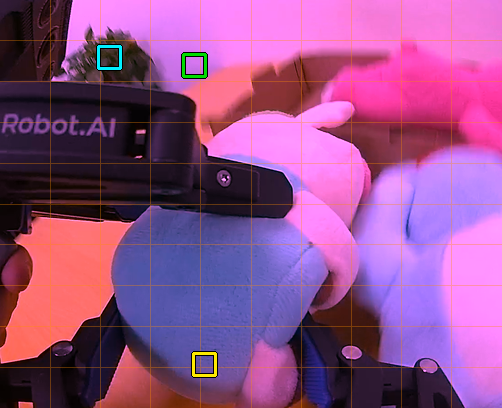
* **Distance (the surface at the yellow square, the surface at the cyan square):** 112.9 cm
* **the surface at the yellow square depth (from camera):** 8.5 cm
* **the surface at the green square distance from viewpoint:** 97.9 cm
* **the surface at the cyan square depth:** 87.3 cm
